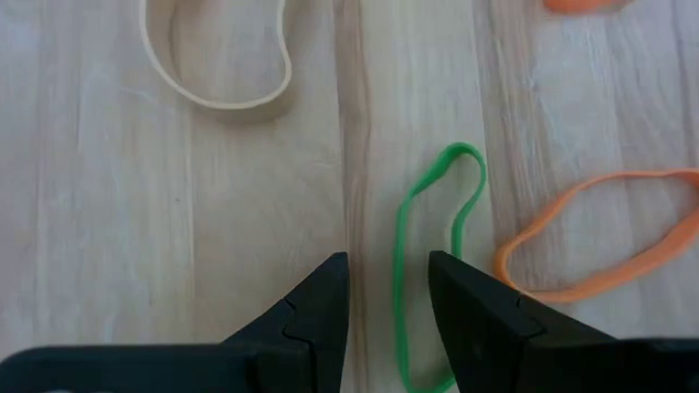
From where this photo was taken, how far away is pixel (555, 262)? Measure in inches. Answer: 4.3 in
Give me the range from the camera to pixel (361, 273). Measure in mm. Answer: 107 mm
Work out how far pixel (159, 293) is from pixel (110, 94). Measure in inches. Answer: 2.4 in
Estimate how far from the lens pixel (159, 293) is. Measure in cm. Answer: 10.2 cm
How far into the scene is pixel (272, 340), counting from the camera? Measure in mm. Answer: 58 mm
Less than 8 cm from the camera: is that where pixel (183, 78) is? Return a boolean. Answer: False
